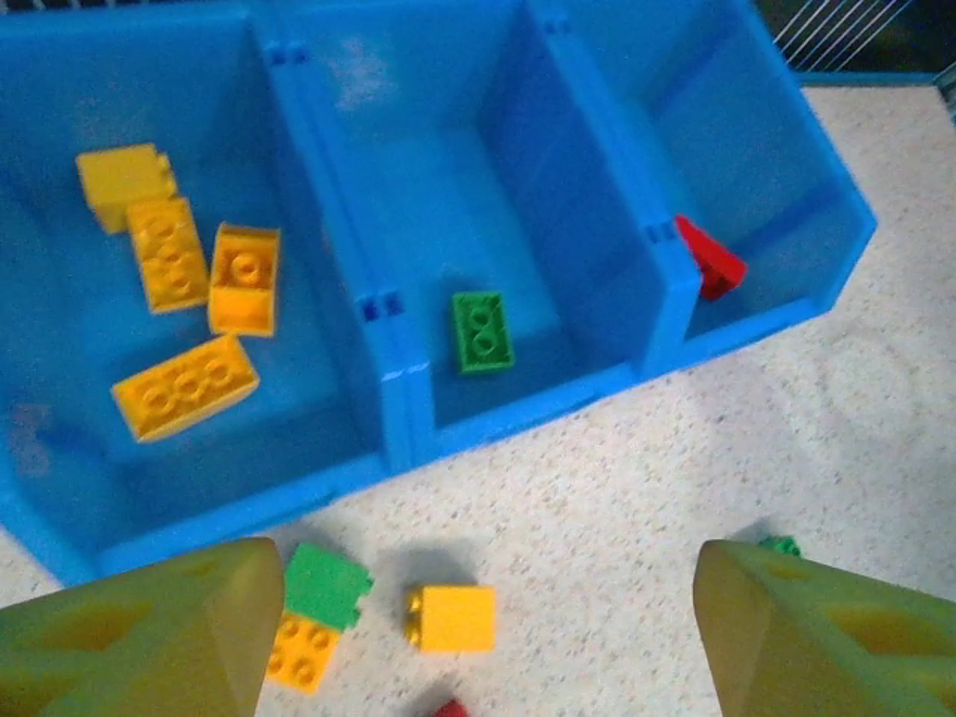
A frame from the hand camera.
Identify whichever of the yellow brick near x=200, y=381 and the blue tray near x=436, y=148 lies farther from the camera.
The blue tray.
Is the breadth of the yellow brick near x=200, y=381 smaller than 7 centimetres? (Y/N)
Y.
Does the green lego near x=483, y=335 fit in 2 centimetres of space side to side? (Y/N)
N.
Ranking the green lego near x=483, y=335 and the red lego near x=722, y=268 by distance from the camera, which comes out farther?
The red lego.
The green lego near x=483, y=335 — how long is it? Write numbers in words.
Five centimetres.
